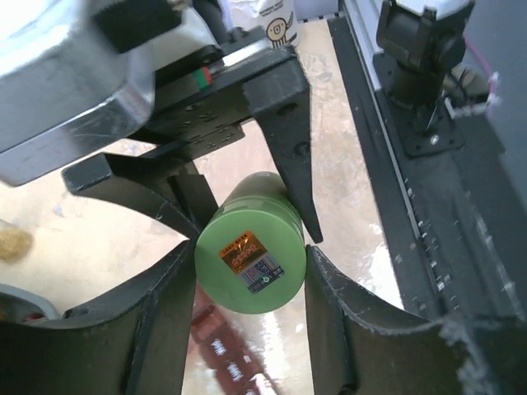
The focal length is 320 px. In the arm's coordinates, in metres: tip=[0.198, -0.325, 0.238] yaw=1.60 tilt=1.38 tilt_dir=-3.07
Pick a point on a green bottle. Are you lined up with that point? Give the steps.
Green bottle: pixel (249, 257)
Going straight down, the gripper lands at: (251, 253)
Offset right in the picture: about 0.001 m
Offset up in the picture: about -0.005 m
Picture right, in the arm's axes = (cos(yaw), sin(yaw)) = (cos(1.60), sin(1.60)) = (-0.029, 1.000)
Picture up, in the arm's axes = (-sin(yaw), cos(yaw)) = (-1.000, -0.029)
Move = offset right * picture right + offset up * picture up = 0.001 * (-0.029, 1.000) + (-0.005) * (-1.000, -0.029) = (0.005, 0.001) m
Goal = tip + move = (0.198, -0.325) + (0.005, 0.001) = (0.203, -0.324) m
Length of the move = sqrt(0.005^2 + 0.001^2) = 0.005 m
Lined up (within 0.02 m)? 0.005 < 0.02, so yes
